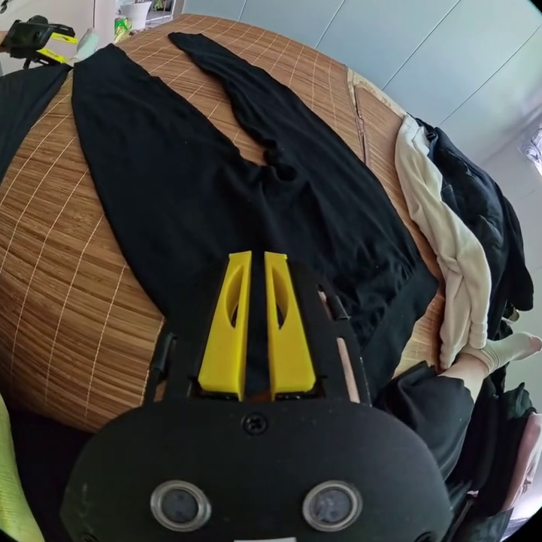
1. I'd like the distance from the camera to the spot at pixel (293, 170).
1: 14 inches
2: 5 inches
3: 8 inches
1: 14 inches
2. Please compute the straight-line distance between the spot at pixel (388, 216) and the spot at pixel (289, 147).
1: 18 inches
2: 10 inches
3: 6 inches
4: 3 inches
2: 10 inches
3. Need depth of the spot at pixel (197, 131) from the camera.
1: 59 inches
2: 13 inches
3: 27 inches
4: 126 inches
2: 13 inches
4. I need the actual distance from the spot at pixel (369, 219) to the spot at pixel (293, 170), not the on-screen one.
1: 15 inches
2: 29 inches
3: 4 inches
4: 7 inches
4: 7 inches
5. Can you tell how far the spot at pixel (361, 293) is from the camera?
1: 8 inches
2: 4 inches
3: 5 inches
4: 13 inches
4: 13 inches
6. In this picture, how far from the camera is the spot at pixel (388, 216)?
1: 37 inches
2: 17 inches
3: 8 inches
2: 17 inches
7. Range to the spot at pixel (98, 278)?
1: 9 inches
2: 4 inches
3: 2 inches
1: 9 inches
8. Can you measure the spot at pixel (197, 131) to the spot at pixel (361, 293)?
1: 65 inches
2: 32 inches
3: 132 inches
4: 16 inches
4: 16 inches
